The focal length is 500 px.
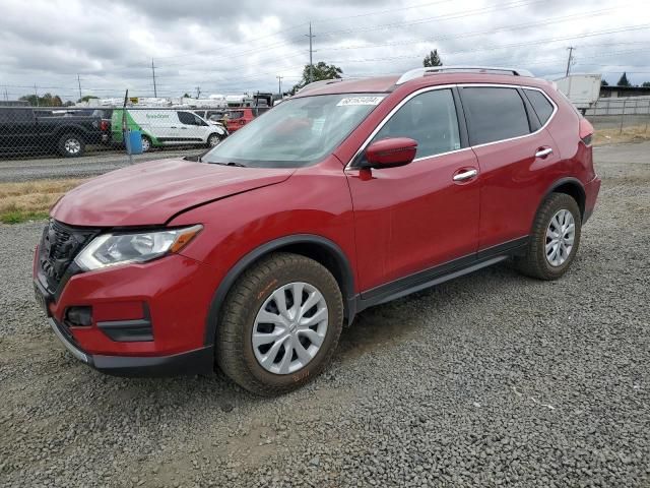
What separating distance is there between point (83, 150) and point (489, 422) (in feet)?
56.4

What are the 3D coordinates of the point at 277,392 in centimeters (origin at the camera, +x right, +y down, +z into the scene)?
(-26, 81, 273)

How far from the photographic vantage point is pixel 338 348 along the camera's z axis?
330cm

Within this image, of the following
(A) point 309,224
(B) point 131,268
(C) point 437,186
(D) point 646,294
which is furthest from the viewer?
(D) point 646,294

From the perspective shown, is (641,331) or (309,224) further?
(641,331)

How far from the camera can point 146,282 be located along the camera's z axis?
2244 mm

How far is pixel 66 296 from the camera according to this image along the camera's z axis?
2.35 meters

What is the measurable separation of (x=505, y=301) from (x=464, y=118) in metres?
1.48

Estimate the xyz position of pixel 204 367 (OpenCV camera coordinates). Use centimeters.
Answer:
(-60, 61, 248)

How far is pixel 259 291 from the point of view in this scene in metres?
2.50

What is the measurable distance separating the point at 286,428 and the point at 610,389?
69.5 inches

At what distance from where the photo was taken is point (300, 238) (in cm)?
264

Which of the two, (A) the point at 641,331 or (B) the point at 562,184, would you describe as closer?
(A) the point at 641,331

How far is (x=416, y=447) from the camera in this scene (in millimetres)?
2318

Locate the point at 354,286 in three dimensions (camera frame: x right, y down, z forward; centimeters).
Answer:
(18, 25, 295)

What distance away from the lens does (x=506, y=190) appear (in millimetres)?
3701

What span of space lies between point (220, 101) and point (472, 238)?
33195 millimetres

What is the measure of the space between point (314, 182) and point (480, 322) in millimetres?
1729

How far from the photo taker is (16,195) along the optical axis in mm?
8938

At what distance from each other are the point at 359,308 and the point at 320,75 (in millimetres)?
55516

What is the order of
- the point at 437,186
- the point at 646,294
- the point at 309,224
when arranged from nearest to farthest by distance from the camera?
the point at 309,224
the point at 437,186
the point at 646,294

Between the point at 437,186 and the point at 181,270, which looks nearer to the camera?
the point at 181,270

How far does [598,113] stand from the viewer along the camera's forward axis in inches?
1801
